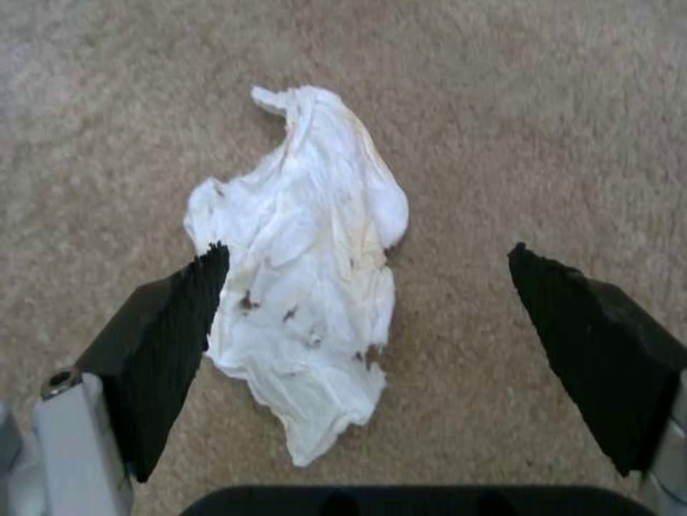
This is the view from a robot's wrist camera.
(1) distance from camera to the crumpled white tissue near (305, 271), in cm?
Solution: Depth: 13.4 cm.
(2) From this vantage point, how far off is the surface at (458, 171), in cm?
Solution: Maybe 16.1 cm.
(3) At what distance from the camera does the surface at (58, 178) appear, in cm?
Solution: It's about 17.1 cm away.
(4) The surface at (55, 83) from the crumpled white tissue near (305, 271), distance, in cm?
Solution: 17.1 cm
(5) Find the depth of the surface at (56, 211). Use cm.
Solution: Close to 16.6 cm.
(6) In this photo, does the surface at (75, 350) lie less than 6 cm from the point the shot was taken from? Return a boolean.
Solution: False
